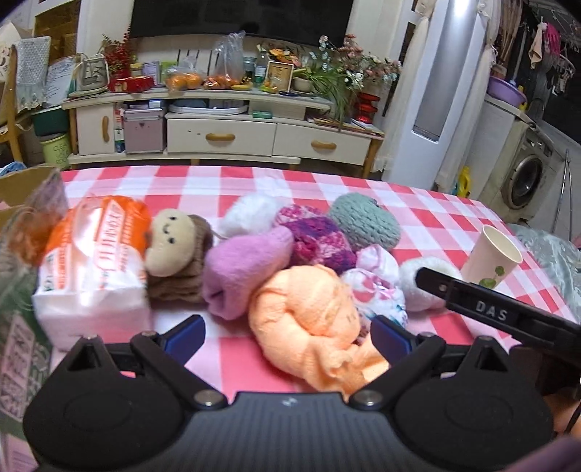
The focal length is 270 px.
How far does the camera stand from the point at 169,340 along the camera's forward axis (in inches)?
3.86

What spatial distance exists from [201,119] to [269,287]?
1.152 m

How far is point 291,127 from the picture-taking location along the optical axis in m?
1.184

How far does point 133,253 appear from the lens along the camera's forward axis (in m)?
0.163

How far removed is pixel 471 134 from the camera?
113.0 centimetres

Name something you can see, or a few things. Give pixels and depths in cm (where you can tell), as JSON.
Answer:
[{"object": "orange-and-white plastic tissue pack", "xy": [94, 261], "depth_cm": 14.1}, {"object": "brown cardboard box", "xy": [22, 182]}]

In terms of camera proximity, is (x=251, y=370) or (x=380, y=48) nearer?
(x=251, y=370)

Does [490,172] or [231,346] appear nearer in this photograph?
[231,346]

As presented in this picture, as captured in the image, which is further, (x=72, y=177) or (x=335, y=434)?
(x=72, y=177)

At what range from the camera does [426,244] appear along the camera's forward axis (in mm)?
352

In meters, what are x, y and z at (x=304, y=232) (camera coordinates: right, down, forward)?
(0.013, -0.018, 0.225)

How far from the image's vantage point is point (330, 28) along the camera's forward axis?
3.394ft

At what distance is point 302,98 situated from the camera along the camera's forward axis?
112.7 centimetres

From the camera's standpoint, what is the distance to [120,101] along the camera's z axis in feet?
3.021

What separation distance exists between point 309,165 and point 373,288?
1290 millimetres

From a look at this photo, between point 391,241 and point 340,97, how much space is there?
1.189 meters

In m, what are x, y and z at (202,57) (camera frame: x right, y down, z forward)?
(-0.452, -1.028, 1.085)

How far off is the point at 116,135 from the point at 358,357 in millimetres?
1387
